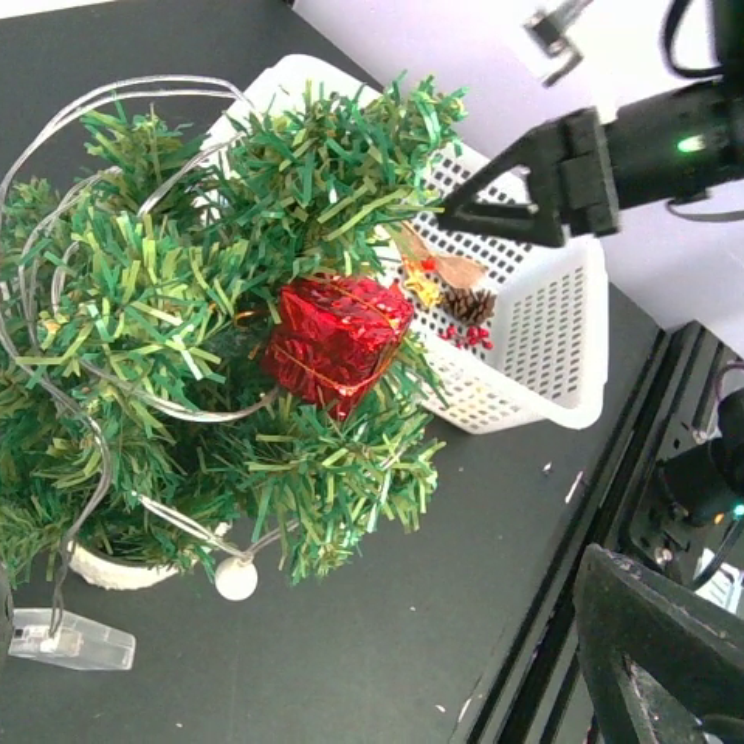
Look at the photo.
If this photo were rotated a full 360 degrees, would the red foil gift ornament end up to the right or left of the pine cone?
left

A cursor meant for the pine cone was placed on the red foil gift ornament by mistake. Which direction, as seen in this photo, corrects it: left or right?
right

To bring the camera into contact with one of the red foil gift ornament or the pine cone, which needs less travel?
the red foil gift ornament

